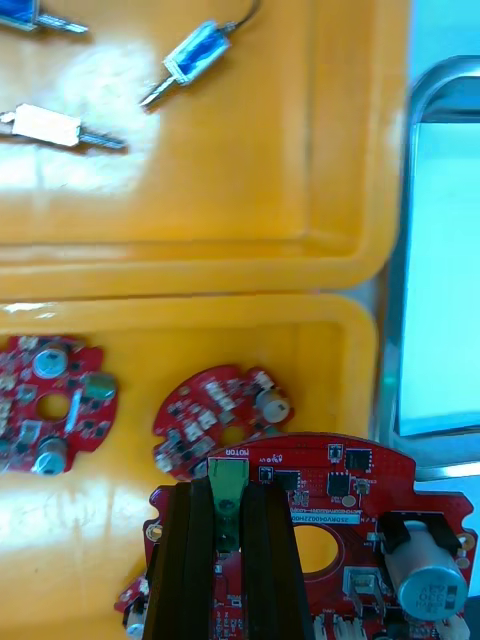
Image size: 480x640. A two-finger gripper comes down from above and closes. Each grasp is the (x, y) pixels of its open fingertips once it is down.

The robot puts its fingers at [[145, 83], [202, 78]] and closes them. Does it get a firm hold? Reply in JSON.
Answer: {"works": false, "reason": "finger_hits_object"}

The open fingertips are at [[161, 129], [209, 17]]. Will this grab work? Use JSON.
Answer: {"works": true}

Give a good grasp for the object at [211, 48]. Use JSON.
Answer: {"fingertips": [[156, 44], [206, 104]]}

